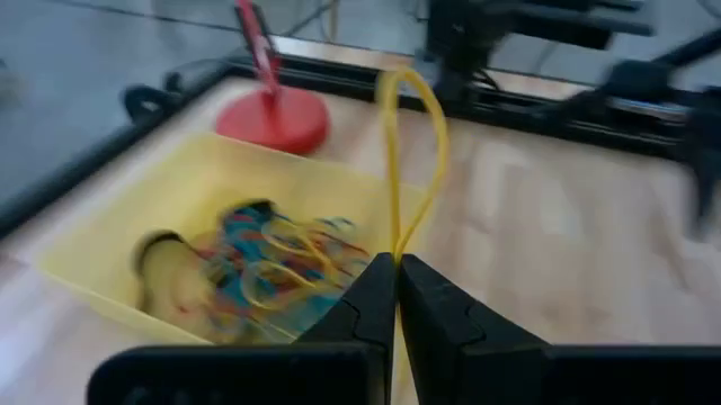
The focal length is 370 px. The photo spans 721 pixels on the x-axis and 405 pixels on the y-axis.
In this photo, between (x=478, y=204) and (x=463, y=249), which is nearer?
(x=463, y=249)

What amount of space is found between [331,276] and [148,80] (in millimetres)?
2641

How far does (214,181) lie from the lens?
1.371ft

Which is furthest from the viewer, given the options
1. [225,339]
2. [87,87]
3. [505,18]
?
[87,87]

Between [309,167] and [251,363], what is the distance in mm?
414

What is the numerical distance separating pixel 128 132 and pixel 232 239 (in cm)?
26.8

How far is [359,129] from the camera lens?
1.640 ft

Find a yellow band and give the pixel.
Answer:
[408,158]

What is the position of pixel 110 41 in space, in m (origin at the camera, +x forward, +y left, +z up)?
(2.824, 1.980, 1.293)

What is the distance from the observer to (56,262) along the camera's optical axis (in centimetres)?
33.1

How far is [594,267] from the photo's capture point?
0.342 m

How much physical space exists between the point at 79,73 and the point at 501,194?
3041 mm

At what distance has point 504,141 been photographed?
1.603 ft

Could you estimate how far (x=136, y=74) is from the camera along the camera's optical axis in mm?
2439

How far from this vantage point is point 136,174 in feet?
1.398

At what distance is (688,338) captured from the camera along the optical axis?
0.962 ft

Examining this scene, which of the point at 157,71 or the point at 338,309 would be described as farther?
the point at 157,71

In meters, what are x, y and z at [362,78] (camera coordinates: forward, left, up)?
(0.586, 0.002, 0.206)
